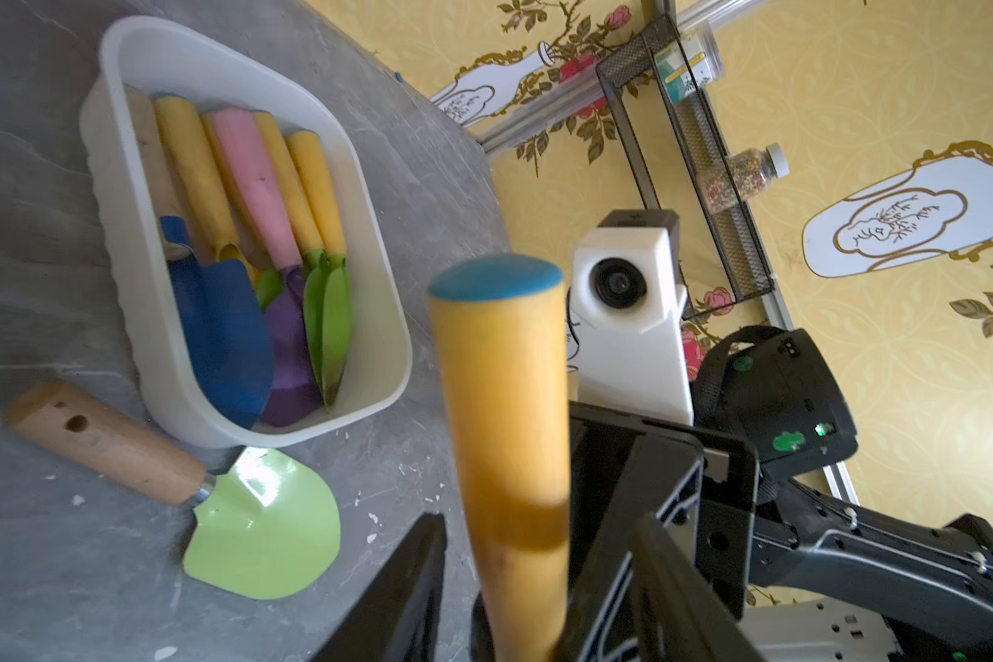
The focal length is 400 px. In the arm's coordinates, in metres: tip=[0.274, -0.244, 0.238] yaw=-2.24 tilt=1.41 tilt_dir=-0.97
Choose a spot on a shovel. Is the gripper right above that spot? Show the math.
Shovel: at (262, 548)
Going straight down, the gripper lands at: (70, 621)
Offset right in the image ≈ 0.068 m
Offset up in the image ≈ 0.043 m
Image right, in the arm's axes = (cos(yaw), sin(yaw)) = (cos(-2.24), sin(-2.24)) = (-0.620, -0.784)
Image up, in the arm's axes = (-sin(yaw), cos(yaw)) = (0.784, -0.620)
Move = offset right · image right + offset up · image up = 0.068 · (-0.620, -0.784) + 0.043 · (0.784, -0.620) = (-0.008, -0.080) m
Goal = tip + move = (0.274, -0.244) + (-0.008, -0.080) = (0.266, -0.324) m
Distance to move = √((-0.008)² + (-0.080)²) = 0.080 m
Lined up (within 0.02 m)? 0.080 ≥ 0.02, so no
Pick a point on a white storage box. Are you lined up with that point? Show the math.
White storage box: at (159, 57)
Going straight down, the gripper lands at: (70, 621)
Offset right in the image ≈ -0.134 m, ignoring height (the point only appears right of the landing spot because of the viewpoint)
Offset up in the image ≈ 0.245 m
Image right, in the arm's axes = (cos(yaw), sin(yaw)) = (cos(-2.24), sin(-2.24)) = (-0.620, -0.784)
Image up, in the arm's axes = (-sin(yaw), cos(yaw)) = (0.784, -0.620)
Move = offset right · image right + offset up · image up = -0.134 · (-0.620, -0.784) + 0.245 · (0.784, -0.620) = (0.275, -0.047) m
Goal = tip + move = (0.274, -0.244) + (0.275, -0.047) = (0.549, -0.291) m
Distance to move = √(0.275² + (-0.047)²) = 0.279 m
Lined up (within 0.02 m)? 0.279 ≥ 0.02, so no
